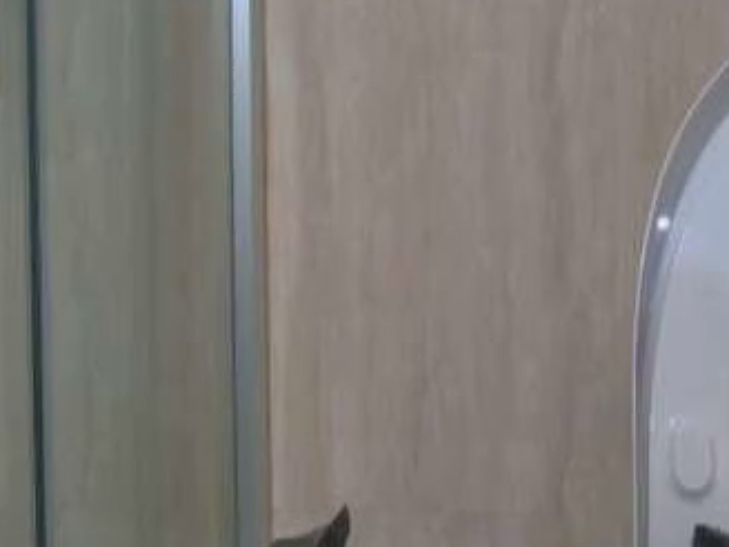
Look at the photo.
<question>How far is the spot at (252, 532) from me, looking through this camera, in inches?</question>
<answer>34.5 inches.</answer>
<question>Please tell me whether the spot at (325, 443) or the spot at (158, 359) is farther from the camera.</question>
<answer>The spot at (325, 443).</answer>
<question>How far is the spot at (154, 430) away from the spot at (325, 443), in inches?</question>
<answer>8.6 inches.</answer>
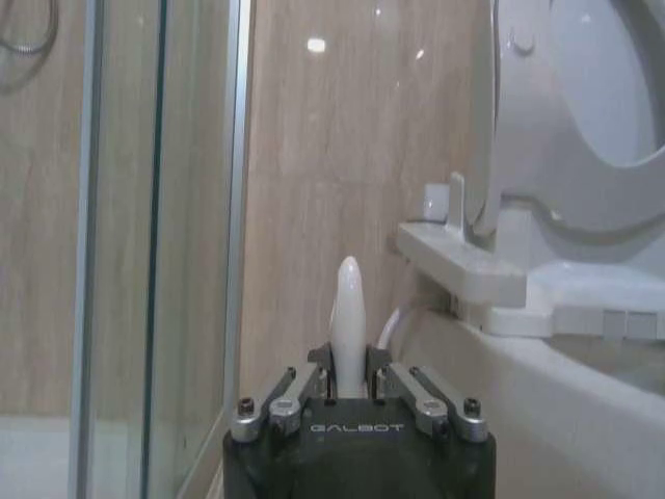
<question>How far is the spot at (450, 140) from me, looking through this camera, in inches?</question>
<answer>31.5 inches.</answer>
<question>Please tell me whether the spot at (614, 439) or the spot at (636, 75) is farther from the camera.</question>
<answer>The spot at (636, 75).</answer>
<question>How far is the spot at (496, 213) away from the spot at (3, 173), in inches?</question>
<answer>38.4 inches.</answer>
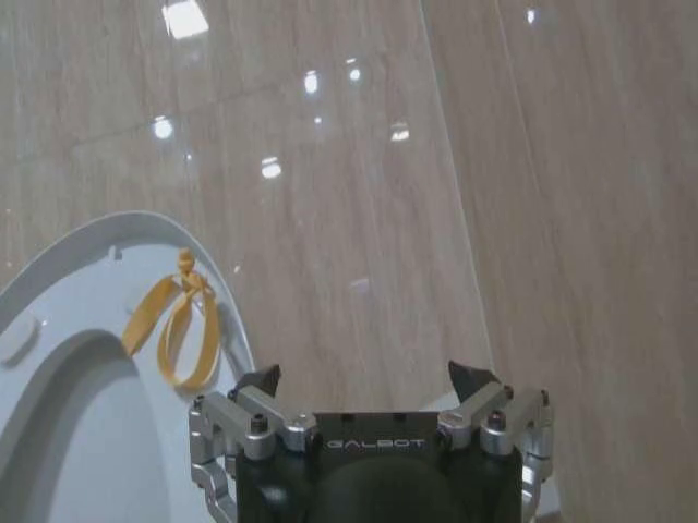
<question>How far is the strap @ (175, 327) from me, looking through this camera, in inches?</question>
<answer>12.3 inches.</answer>
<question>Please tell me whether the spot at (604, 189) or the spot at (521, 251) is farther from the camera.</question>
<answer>The spot at (521, 251).</answer>
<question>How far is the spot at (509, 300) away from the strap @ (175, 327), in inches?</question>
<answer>15.6 inches.</answer>
